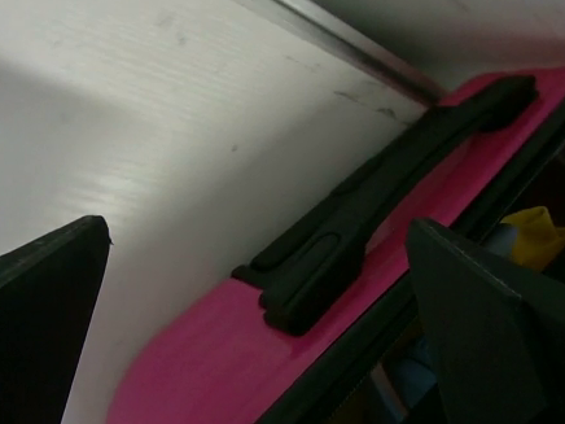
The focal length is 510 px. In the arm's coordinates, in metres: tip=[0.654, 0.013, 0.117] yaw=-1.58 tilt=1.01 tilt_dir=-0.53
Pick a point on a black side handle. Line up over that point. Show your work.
Black side handle: pixel (327, 262)
Where the gripper would land: (130, 199)
Offset right in the picture: about 0.057 m
Offset up in the picture: about -0.025 m
Picture right, in the arm's axes = (cos(yaw), sin(yaw)) = (cos(-1.58), sin(-1.58)) = (-0.009, -1.000)
Picture up, in the arm's axes = (-sin(yaw), cos(yaw)) = (1.000, -0.009)
Move = offset right * picture right + offset up * picture up = 0.057 * (-0.009, -1.000) + (-0.025) * (1.000, -0.009) = (-0.026, -0.057) m
Target = tip + move = (0.654, 0.013) + (-0.026, -0.057) = (0.628, -0.044) m
Length of the move = sqrt((-0.026)^2 + (-0.057)^2) = 0.063 m
Lined up before moving (within 0.02 m)? 0.063 >= 0.02, so no
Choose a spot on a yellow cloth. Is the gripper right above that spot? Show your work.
Yellow cloth: pixel (539, 241)
Where the gripper would land: (130, 199)
Offset right in the picture: about 0.184 m
Offset up in the picture: about -0.029 m
Picture right, in the arm's axes = (cos(yaw), sin(yaw)) = (cos(-1.58), sin(-1.58)) = (-0.009, -1.000)
Picture up, in the arm's axes = (-sin(yaw), cos(yaw)) = (1.000, -0.009)
Move = offset right * picture right + offset up * picture up = 0.184 * (-0.009, -1.000) + (-0.029) * (1.000, -0.009) = (-0.031, -0.184) m
Target = tip + move = (0.654, 0.013) + (-0.031, -0.184) = (0.623, -0.171) m
Length of the move = sqrt((-0.031)^2 + (-0.184)^2) = 0.187 m
Lined up (within 0.02 m)? 0.187 >= 0.02, so no
